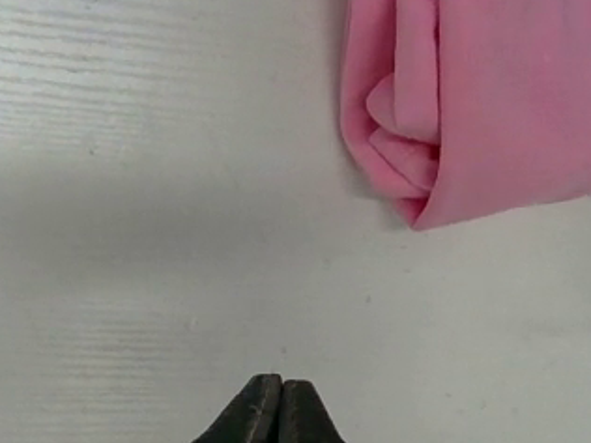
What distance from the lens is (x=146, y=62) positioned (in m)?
0.256

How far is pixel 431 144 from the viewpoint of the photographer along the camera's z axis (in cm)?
26.5

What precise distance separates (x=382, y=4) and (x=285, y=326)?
12.1cm

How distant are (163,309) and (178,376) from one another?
26mm

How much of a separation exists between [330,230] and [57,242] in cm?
10.0

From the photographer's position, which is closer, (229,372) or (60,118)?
(60,118)

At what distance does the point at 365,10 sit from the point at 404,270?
0.331 ft

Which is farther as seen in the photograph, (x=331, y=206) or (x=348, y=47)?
(x=331, y=206)

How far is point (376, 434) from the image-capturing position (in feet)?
0.986

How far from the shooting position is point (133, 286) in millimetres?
261

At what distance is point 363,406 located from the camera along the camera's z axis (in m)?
0.297

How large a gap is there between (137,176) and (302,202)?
6.2cm

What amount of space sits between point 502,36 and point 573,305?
5.27 inches

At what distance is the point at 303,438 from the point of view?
0.104 metres

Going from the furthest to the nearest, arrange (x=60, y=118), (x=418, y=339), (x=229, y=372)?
1. (x=418, y=339)
2. (x=229, y=372)
3. (x=60, y=118)

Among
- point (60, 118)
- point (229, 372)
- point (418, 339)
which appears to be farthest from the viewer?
point (418, 339)

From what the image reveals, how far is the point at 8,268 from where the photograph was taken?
0.247 m

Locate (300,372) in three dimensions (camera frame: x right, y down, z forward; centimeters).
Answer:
(0.2, 6.0, 28.6)

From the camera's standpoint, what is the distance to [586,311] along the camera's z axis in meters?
0.330

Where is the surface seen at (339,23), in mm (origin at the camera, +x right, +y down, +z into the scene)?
(16, -72, 277)

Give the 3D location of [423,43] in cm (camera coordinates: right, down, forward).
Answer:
(4.3, -5.8, 25.0)

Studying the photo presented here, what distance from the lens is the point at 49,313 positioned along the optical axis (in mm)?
252
